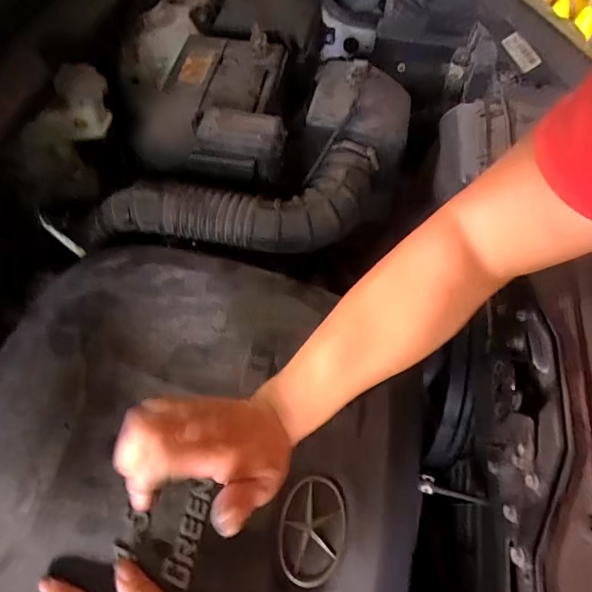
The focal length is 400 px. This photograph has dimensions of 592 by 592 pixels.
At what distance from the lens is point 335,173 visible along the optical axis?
0.55m

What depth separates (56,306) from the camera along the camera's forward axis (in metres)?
0.46

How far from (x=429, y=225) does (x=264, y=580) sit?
0.35m

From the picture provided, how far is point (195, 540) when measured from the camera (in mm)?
356

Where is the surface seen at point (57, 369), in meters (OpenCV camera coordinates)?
(-0.254, 0.079, 0.428)

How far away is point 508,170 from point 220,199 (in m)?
0.33

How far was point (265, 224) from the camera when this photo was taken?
1.694 feet

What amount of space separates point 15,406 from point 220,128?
0.39 m

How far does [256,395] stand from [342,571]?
183mm

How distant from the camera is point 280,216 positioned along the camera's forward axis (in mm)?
516

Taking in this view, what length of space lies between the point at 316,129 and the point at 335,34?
1.432 ft

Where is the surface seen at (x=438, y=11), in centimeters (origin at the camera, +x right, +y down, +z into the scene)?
(23.4, -46.7, 65.8)

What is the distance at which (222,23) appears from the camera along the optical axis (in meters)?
0.72

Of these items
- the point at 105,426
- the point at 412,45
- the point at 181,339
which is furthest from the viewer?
the point at 412,45

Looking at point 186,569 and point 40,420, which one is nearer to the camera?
point 186,569

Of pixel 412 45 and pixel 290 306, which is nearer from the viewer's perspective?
pixel 290 306

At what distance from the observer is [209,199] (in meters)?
0.52

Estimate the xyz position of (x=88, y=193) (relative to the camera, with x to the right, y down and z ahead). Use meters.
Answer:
(-0.349, -0.172, 0.672)

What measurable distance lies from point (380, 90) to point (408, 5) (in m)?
0.22

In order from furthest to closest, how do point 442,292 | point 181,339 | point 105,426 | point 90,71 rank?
point 90,71 > point 181,339 > point 105,426 > point 442,292

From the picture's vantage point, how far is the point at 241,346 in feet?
1.44

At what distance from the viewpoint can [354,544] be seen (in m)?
0.38

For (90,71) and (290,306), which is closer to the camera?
(290,306)
